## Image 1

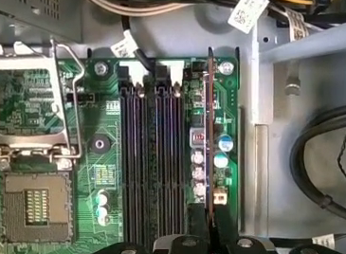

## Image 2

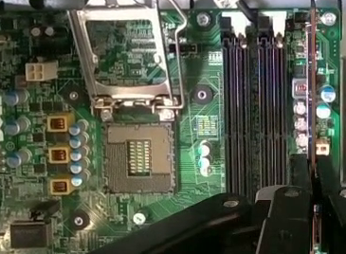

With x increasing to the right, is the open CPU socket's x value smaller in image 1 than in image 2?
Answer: Yes
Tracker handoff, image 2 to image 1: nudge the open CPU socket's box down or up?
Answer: Down
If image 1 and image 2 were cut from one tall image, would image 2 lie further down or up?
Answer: Down
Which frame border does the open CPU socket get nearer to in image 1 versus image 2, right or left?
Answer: Left
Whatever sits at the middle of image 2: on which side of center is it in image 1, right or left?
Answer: Left
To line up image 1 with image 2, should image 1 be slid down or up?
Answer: Up
